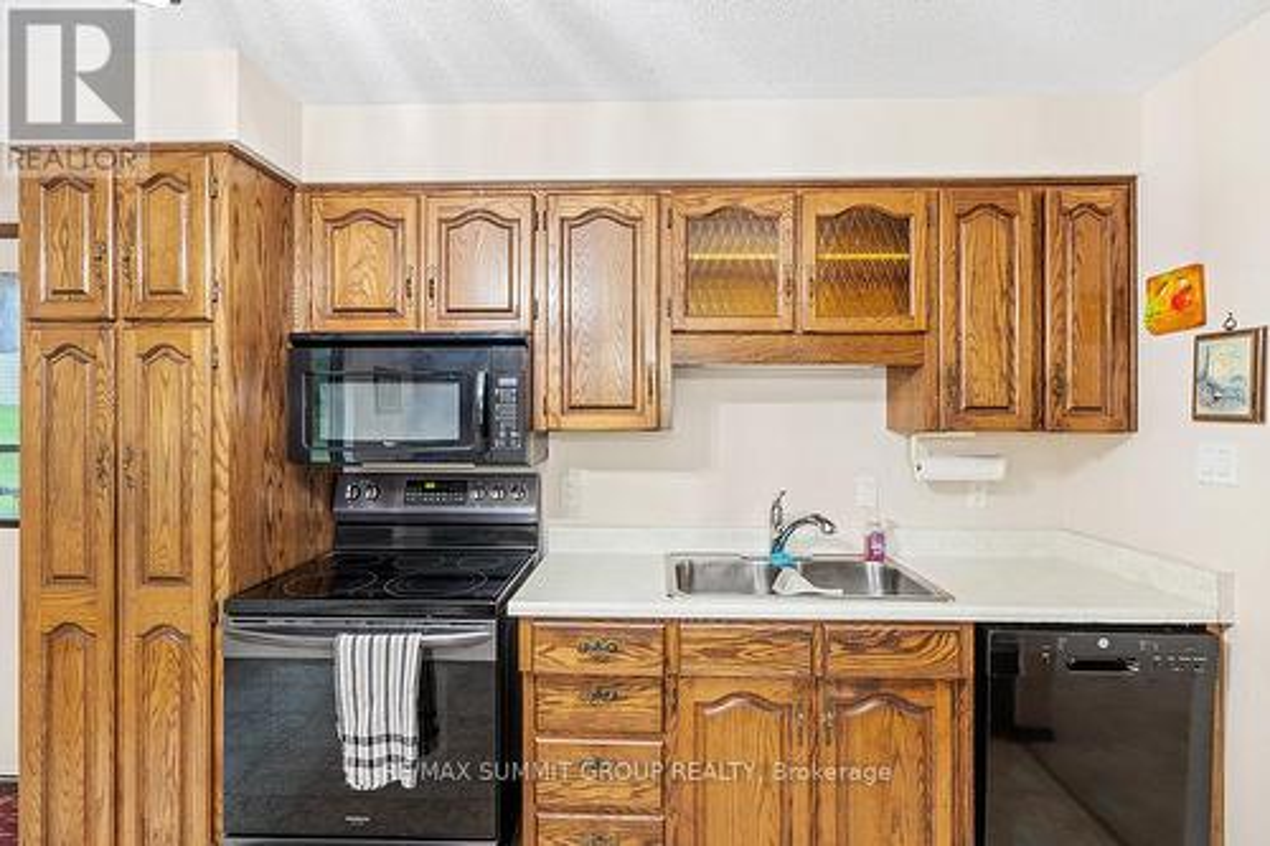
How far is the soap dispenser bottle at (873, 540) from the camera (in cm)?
274.0
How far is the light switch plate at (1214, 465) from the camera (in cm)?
209.8
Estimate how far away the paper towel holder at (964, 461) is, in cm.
273.2
